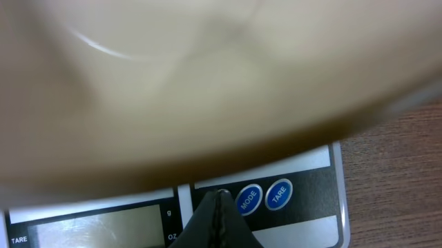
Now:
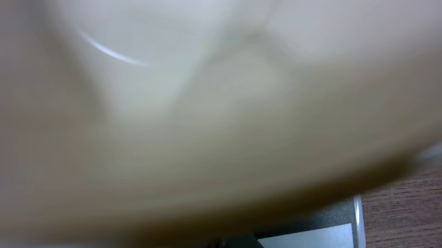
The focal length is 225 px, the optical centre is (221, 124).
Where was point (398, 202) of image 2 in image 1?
[379, 195]
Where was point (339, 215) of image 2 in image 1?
[325, 208]
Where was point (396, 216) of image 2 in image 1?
[377, 208]
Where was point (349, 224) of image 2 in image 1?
[334, 216]
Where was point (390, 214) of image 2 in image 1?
[372, 206]
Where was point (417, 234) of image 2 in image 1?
[397, 224]
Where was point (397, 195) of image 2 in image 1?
[379, 188]
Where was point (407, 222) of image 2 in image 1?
[387, 213]
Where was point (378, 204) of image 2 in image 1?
[362, 197]
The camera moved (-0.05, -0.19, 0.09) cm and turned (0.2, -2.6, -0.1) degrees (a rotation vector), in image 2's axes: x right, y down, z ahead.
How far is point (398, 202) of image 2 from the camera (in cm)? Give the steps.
In image 1: (379, 195)
Lens distortion: small
With the camera's turn undone = (379, 195) rotated by (-0.2, 2.6, 0.1) degrees = (395, 199)
Disparity in x = 395 - 398 = -3 px, too small to triangulate
Estimated depth: about 12.4 cm
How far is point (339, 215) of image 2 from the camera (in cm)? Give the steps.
In image 1: (325, 208)
Lens distortion: small
With the camera's turn undone = (325, 208) rotated by (-0.2, 2.6, 0.1) degrees = (338, 211)
Disparity in y = 211 - 215 = -4 px, too small to triangulate
Estimated depth: about 10.2 cm
